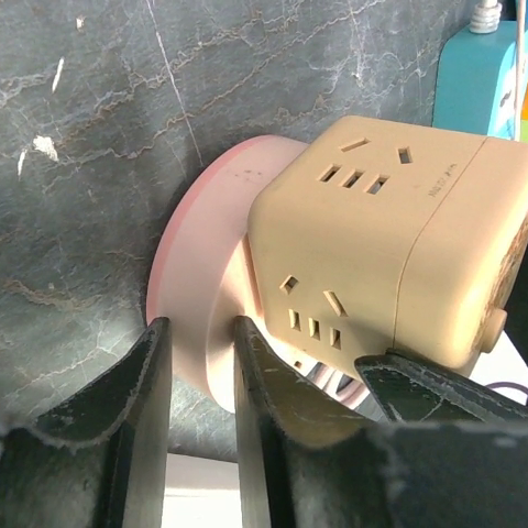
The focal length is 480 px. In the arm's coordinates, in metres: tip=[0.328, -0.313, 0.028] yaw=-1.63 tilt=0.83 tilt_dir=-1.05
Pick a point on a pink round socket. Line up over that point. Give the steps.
Pink round socket: pixel (200, 286)
Spot straight below the gripper: (200, 324)
Offset right in the image ≈ 0.000 m
Offset up in the image ≈ 0.014 m
Image right, in the arm's axes = (cos(yaw), sin(yaw)) = (cos(-1.63), sin(-1.63)) = (-0.059, -0.998)
Image up, in the arm's axes = (-sin(yaw), cos(yaw)) = (0.998, -0.059)
Move = offset right × image right + offset up × image up = 0.000 × (-0.059, -0.998) + 0.014 × (0.998, -0.059) = (0.014, -0.001) m
Target = tip + move = (0.328, -0.313) + (0.014, -0.001) = (0.342, -0.314) m
Distance to move = √(0.014² + (-0.001)²) = 0.014 m
Lined up before the move (within 0.02 m)? 0.014 < 0.02, so yes
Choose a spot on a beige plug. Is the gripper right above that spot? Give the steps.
Beige plug: pixel (392, 219)
Spot straight below the gripper: (200, 324)
Offset right in the image ≈ 0.017 m
Offset up in the image ≈ 0.044 m
Image right, in the arm's axes = (cos(yaw), sin(yaw)) = (cos(-1.63), sin(-1.63)) = (-0.059, -0.998)
Image up, in the arm's axes = (-sin(yaw), cos(yaw)) = (0.998, -0.059)
Move = offset right × image right + offset up × image up = 0.017 × (-0.059, -0.998) + 0.044 × (0.998, -0.059) = (0.043, -0.020) m
Target = tip + move = (0.328, -0.313) + (0.043, -0.020) = (0.371, -0.333) m
Distance to move = √(0.043² + (-0.020)²) = 0.047 m
Lined up (within 0.02 m)? 0.047 ≥ 0.02, so no
